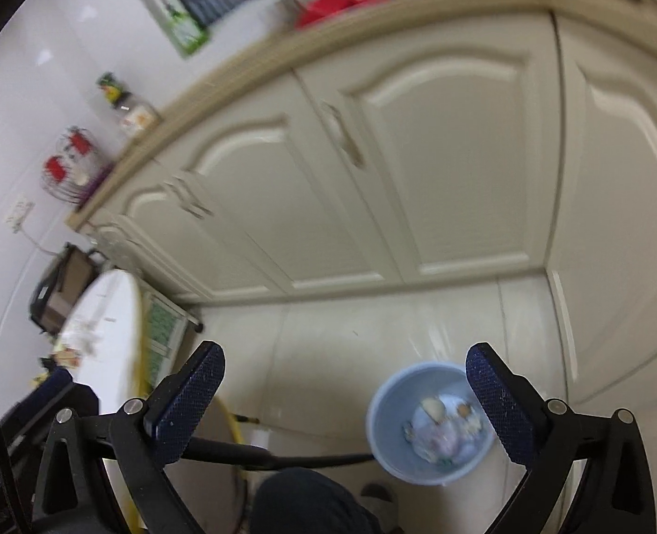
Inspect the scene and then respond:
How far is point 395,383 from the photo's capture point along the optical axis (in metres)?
0.563

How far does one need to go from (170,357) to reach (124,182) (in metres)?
0.778

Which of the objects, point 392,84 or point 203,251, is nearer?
point 392,84

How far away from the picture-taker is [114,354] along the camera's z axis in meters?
0.227

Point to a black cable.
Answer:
[299,460]

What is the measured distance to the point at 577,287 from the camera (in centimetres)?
46.6

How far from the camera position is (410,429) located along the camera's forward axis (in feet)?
2.062

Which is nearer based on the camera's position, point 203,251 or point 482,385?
point 482,385

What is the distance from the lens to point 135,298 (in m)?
0.270

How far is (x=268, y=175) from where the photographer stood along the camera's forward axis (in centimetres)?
58.2

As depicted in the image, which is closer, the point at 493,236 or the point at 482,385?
the point at 482,385

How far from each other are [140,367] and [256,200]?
51.0 centimetres

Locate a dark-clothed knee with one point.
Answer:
(308, 513)

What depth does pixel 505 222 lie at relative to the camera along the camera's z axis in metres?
0.569

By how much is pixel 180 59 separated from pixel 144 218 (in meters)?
0.675

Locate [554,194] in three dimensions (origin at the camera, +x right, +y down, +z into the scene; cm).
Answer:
(48.2, -15.4, 46.6)

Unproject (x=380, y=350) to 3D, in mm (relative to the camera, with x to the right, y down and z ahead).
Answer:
(159, 256, 851)

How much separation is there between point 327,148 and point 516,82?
0.359m

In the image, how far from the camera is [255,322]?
114.6 centimetres
